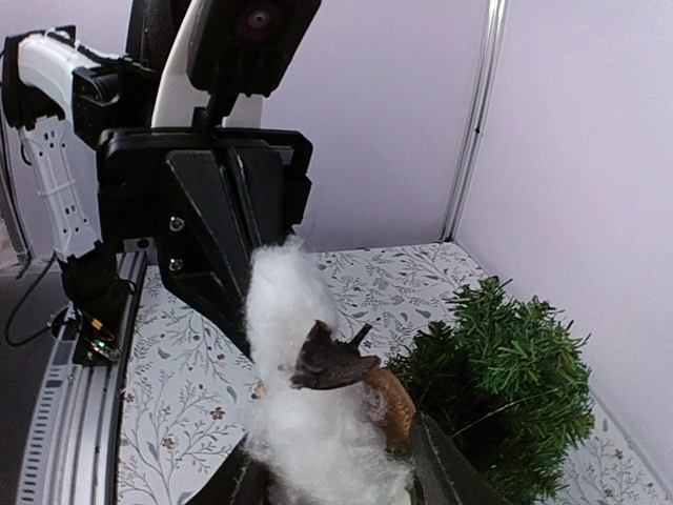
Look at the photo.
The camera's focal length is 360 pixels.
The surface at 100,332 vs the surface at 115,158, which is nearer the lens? the surface at 115,158
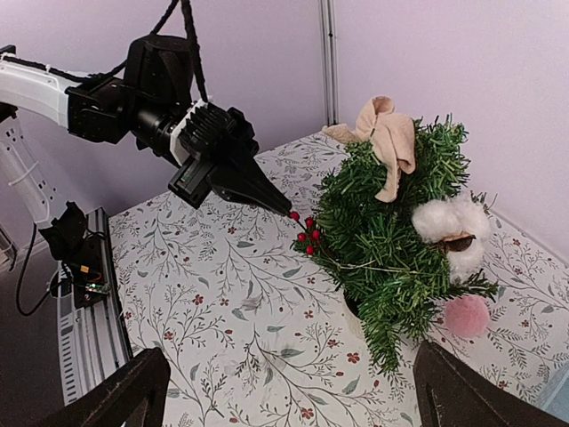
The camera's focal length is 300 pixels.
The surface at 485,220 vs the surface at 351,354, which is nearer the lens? the surface at 485,220
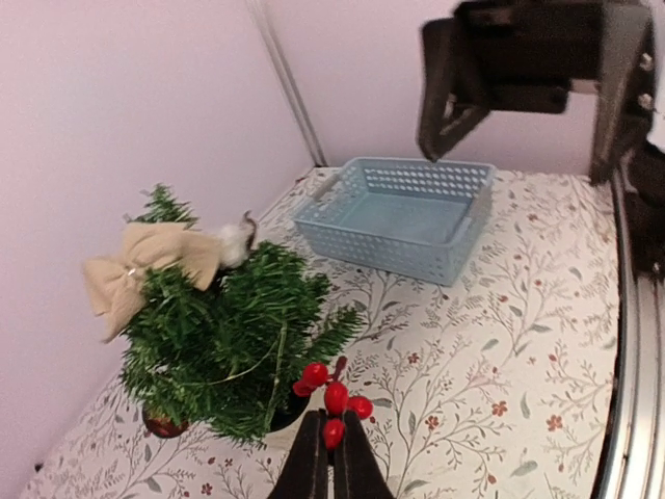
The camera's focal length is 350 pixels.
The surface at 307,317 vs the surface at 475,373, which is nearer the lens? the surface at 307,317
